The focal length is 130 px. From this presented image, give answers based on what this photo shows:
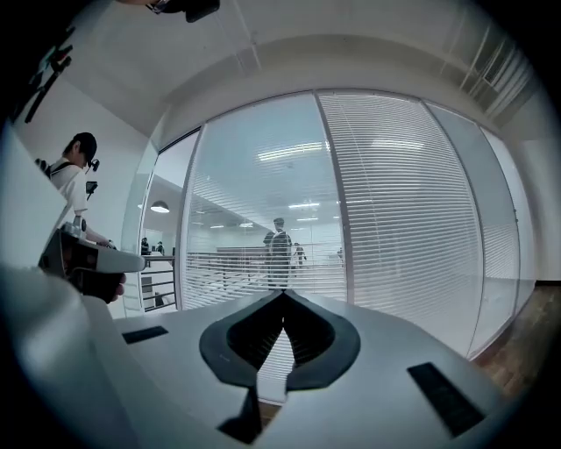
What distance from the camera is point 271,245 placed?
65.3cm

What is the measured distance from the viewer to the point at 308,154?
696 mm

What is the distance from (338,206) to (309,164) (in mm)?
282

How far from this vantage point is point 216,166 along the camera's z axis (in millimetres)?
844

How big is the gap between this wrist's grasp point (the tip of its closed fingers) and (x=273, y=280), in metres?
0.56

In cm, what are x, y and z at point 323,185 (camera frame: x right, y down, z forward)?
(21.9, -19.0, 64.4)

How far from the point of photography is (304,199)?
2.153 feet

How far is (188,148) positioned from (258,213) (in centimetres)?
112.6

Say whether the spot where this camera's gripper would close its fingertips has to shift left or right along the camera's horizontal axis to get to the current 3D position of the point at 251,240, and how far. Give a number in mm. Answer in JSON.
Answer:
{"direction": "left", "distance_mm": 151}

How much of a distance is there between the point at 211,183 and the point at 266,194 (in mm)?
425

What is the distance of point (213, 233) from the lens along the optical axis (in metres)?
0.75

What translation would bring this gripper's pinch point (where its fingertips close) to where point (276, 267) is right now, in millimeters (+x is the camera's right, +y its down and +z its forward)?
(-15, 164, 518)

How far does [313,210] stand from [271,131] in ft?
2.03

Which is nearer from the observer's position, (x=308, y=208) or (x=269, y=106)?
(x=308, y=208)

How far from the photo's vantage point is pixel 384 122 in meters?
0.61

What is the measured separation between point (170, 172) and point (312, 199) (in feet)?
5.04

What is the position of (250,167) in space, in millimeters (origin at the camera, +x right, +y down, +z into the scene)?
(-191, -344, 772)

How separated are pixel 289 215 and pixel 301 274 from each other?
0.29m

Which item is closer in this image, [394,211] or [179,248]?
[394,211]

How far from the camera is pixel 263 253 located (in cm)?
65.4

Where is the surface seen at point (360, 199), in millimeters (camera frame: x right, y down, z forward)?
(384, -111, 578)

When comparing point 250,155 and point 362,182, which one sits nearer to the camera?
point 362,182

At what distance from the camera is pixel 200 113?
102.4 cm

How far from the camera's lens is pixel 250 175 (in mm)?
759

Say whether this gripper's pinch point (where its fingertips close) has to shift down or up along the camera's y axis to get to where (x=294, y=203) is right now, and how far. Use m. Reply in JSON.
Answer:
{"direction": "up", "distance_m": 0.153}
